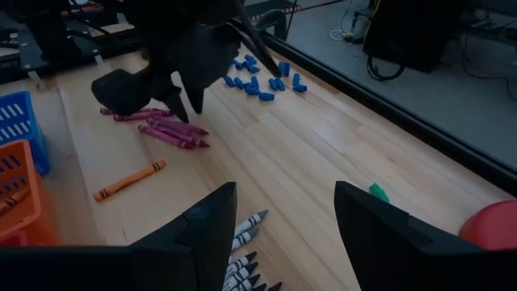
1. After a 90-degree counterclockwise rotation of the image, is the silvery grey crayon at x=257, y=217 positioned above or below the orange crayon at x=149, y=170?
above
2. Suppose an object were set at the exact midpoint of the orange crayon at x=149, y=170 and the silvery grey crayon at x=257, y=217. Would it show up left of the orange crayon at x=149, y=170 in the image?
no
